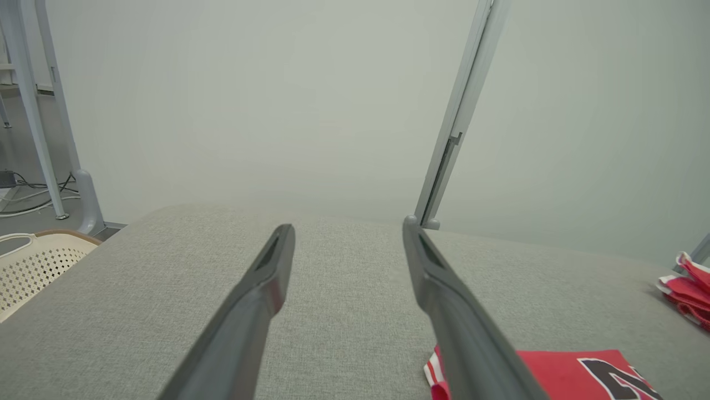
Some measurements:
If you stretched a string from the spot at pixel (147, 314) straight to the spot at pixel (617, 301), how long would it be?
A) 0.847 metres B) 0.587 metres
B) 0.587 metres
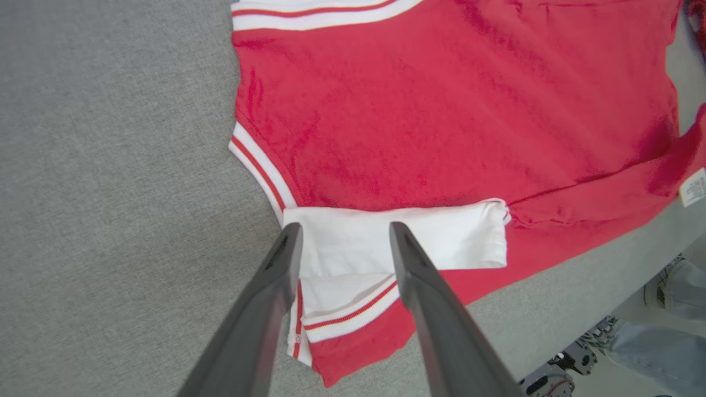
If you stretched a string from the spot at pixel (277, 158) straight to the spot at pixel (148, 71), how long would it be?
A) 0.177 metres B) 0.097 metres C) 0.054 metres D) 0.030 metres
B) 0.097 metres
